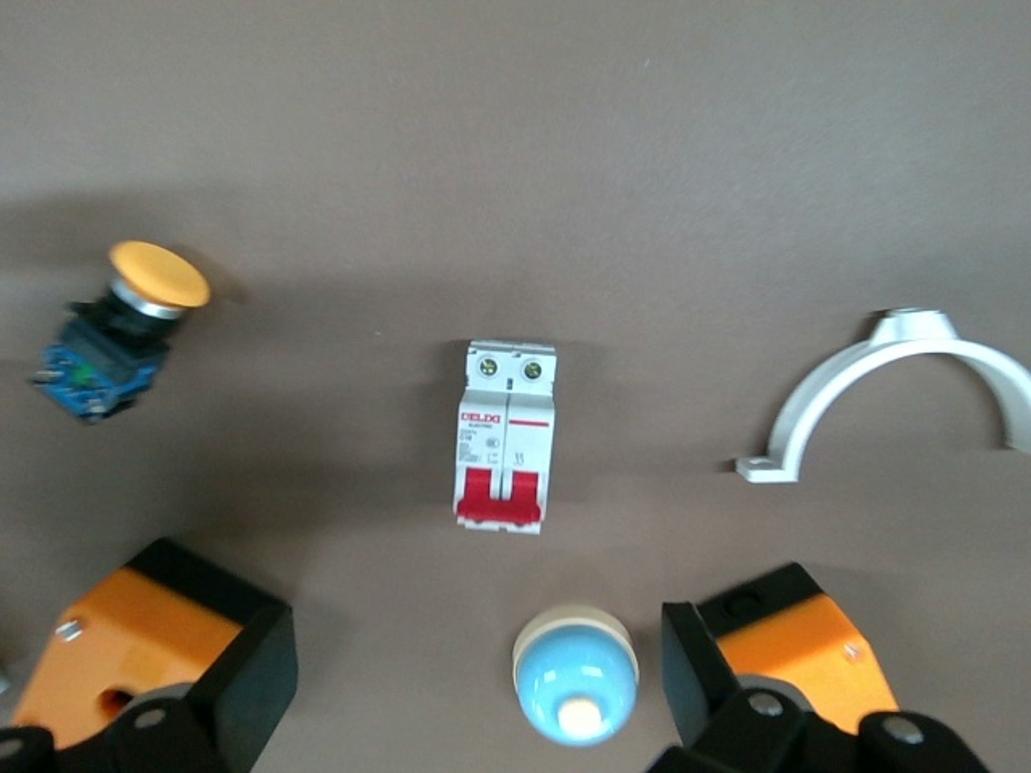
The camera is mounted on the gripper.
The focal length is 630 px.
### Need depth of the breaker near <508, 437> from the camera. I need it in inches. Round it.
9

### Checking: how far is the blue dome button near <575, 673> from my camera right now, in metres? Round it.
0.29

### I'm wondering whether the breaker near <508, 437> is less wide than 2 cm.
Nope.

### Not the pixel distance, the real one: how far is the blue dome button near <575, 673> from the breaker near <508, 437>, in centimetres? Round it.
13

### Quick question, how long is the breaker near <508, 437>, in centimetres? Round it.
8

